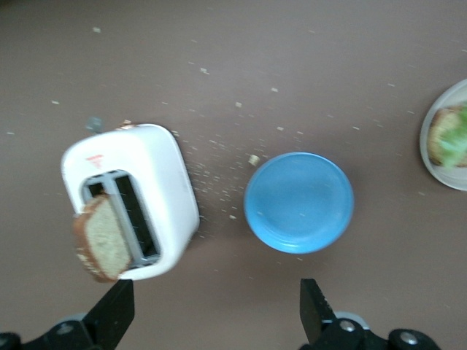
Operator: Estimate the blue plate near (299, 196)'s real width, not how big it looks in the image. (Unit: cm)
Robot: About 20.0 centimeters across.
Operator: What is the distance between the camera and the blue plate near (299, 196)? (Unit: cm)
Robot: Maybe 53.9 centimeters.
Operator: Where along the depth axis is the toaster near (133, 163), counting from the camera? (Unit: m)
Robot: Around 0.380 meters.
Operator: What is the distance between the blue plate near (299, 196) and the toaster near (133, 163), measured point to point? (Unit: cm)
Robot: Close to 30.8 centimeters.
